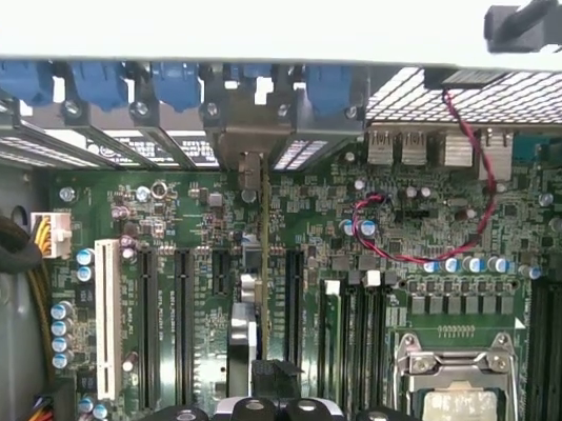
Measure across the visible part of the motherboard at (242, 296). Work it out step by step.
Actual span ≈ 27.4 cm
Edge pixels: (53, 296), (532, 296)
Span in the image = 532 − 53 = 479 px
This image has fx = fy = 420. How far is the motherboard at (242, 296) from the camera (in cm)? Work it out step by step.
Depth = focal length × actual span / span in the image = 420 × 27.4 / 479 = 24.0 cm
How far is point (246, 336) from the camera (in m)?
0.160
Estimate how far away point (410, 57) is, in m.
0.081
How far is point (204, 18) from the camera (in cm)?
7.9
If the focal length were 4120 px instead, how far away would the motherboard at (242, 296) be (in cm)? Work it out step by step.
Depth = focal length × actual span / span in the image = 4120 × 27.4 / 479 = 235.7 cm
